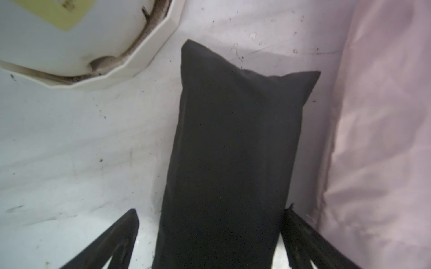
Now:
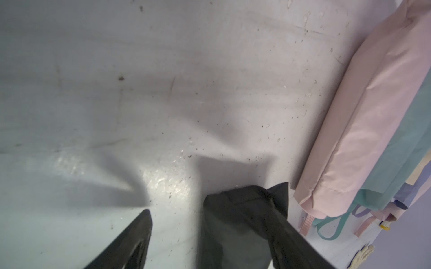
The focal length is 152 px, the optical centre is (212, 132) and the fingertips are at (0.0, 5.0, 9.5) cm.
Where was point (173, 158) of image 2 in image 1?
[146, 214]
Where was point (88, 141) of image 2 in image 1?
[89, 206]
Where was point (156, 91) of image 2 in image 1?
[121, 161]
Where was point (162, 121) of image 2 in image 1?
[130, 182]
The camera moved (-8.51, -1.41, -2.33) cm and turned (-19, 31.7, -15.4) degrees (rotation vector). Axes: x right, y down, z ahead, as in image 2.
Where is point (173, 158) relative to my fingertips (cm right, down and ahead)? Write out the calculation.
In image 1: (146, 214)
Lens distortion: small
With the camera's turn undone = (146, 214) rotated by (19, -31.7, 15.4) degrees = (-10, 142)
Parallax in x = -10 - 173 = -183 px
Pixels from centre = -10 - 212 = -222 px
Depth = (focal length * move right - pixels from centre * move ahead) / parallax = (152 * (-8.51) - (-222) * (-2.33)) / (-183) = (-1293.52 - 517.26) / (-183) = -1810.78 / (-183) = 9.9 cm
Right of the camera = (x - centre x) * depth / focal length = (173 - 212) * 9.9 / 152 = -2.5 cm
Down from the camera = (y - centre y) * depth / focal length = (158 - 132) * 9.9 / 152 = 1.7 cm
From the fingertips = (right, down, depth) - fingertips = (-2.5, 1.7, 9.9) - (0.0, 5.0, 9.5) = (-2.5, -3.3, 0.4) cm
Would the fingertips close on that exact spot? no
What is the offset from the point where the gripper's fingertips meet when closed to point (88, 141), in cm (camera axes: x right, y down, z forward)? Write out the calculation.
In image 1: (89, 206)
Lens distortion: small
With the camera's turn undone = (89, 206) rotated by (19, -31.7, 15.4) degrees = (-208, 112)
Parallax in x = -208 - 88 = -296 px
Pixels from centre = -208 - 212 = -420 px
Depth = (focal length * move right - pixels from centre * move ahead) / parallax = (152 * (-8.51) - (-420) * (-2.33)) / (-296) = (-1293.52 - 978.6) / (-296) = -2272.12 / (-296) = 7.7 cm
Right of the camera = (x - centre x) * depth / focal length = (88 - 212) * 7.7 / 152 = -6.3 cm
Down from the camera = (y - centre y) * depth / focal length = (141 - 132) * 7.7 / 152 = 0.5 cm
From the fingertips = (right, down, depth) - fingertips = (-6.3, 0.5, 7.7) - (0.0, 5.0, 9.5) = (-6.3, -4.5, -1.8) cm
Would the fingertips close on that exact spot? no
